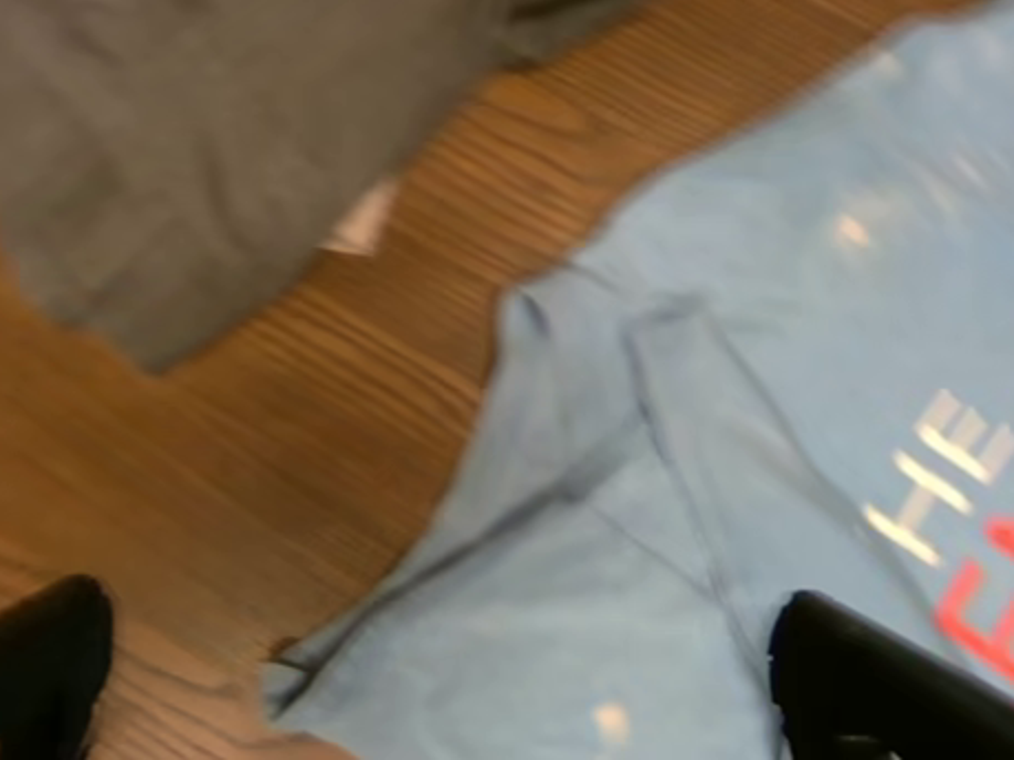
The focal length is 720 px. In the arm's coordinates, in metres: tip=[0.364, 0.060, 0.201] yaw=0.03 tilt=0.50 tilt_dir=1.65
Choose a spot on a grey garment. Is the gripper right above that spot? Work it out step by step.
Grey garment: at (186, 104)
Where the gripper would land: (456, 466)
Error right in the picture ≈ -0.089 m
Error up in the picture ≈ 0.126 m
Picture right, in the arm's axes = (cos(yaw), sin(yaw)) = (cos(0.03), sin(0.03)) = (1.000, 0.030)
Picture up, in the arm's axes = (-sin(yaw), cos(yaw)) = (-0.030, 1.000)
Move = error right × picture right + error up × picture up = -0.089 × (1.000, 0.030) + 0.126 × (-0.030, 1.000) = (-0.093, 0.123) m
Goal = tip + move = (0.364, 0.060) + (-0.093, 0.123) = (0.271, 0.183) m
Distance to move = √((-0.093)² + 0.123²) = 0.154 m
Lined up (within 0.02 m)? 0.154 ≥ 0.02, so no
